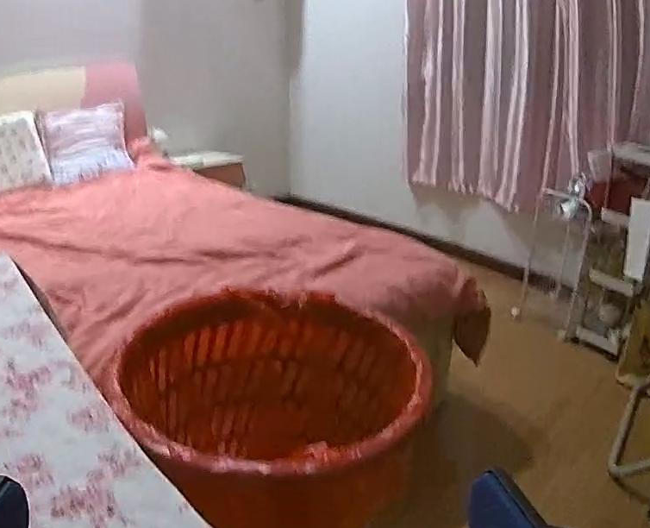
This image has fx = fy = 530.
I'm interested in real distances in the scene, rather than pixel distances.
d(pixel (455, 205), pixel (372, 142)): 0.6 meters
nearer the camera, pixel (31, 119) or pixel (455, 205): pixel (31, 119)
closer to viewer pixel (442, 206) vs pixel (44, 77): pixel (44, 77)
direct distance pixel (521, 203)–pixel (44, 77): 2.3 meters
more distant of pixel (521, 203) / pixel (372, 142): pixel (372, 142)
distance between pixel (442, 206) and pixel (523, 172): 0.6 meters
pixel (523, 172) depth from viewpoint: 2.3 meters
